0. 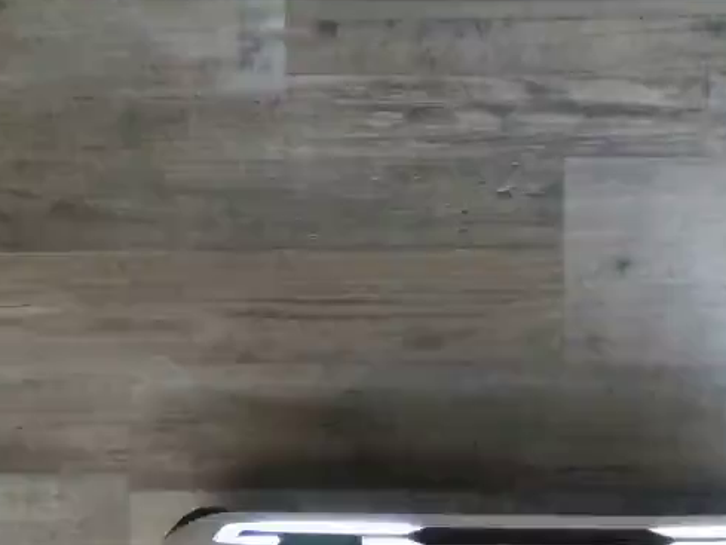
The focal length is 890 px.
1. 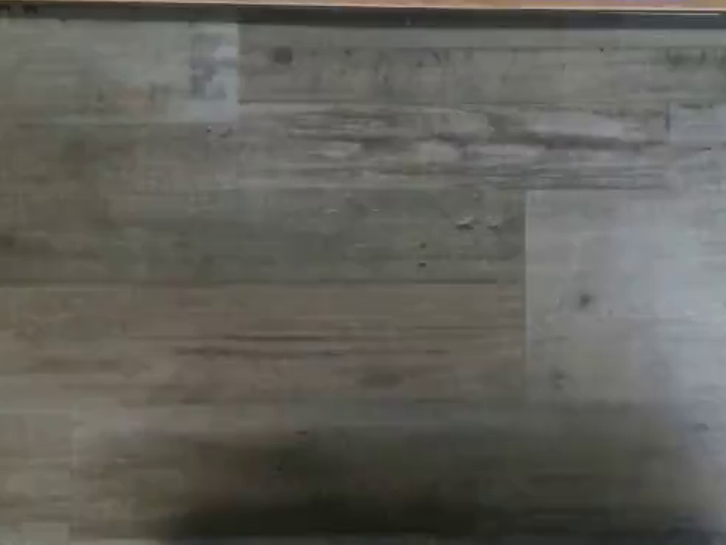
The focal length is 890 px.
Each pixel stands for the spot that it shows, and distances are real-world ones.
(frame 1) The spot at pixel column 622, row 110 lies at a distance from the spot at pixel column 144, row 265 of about 43.2 cm.
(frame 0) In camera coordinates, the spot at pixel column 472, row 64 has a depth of 78.6 cm.
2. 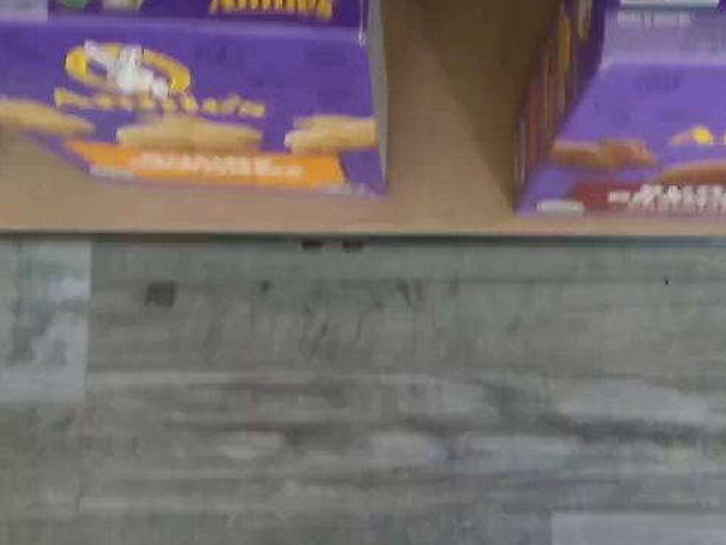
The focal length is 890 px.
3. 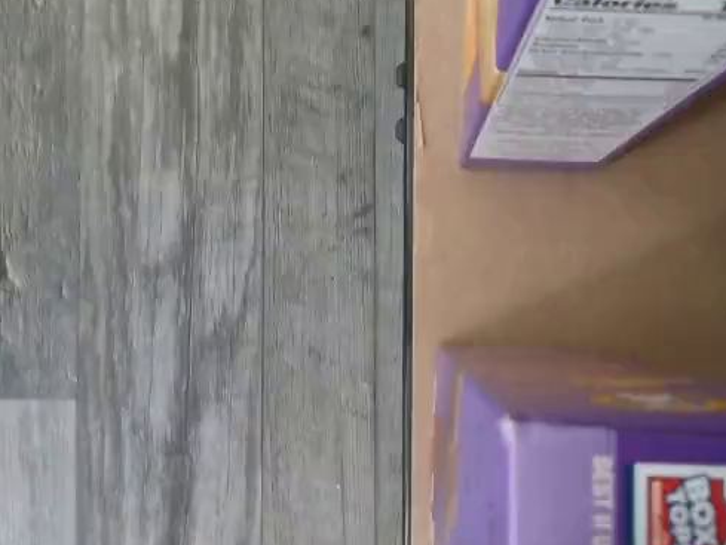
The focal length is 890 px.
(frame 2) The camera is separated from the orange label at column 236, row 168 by 37.1 cm.
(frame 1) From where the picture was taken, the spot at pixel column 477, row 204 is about 76.7 cm away.
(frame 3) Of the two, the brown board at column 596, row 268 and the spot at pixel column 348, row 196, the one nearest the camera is the brown board at column 596, row 268.
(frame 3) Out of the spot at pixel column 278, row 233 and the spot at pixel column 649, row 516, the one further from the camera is the spot at pixel column 278, row 233.
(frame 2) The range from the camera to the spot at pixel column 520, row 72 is 43.0 cm.
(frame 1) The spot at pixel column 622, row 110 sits 76.4 cm from the camera.
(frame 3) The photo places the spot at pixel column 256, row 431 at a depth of 37.5 cm.
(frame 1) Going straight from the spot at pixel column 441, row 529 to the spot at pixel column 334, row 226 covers 27.5 cm.
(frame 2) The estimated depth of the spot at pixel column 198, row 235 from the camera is 49.8 cm.
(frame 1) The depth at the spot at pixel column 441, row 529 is 76.5 cm.
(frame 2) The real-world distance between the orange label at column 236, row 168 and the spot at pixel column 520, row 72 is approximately 15.1 cm.
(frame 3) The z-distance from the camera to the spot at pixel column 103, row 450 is 37.7 cm.
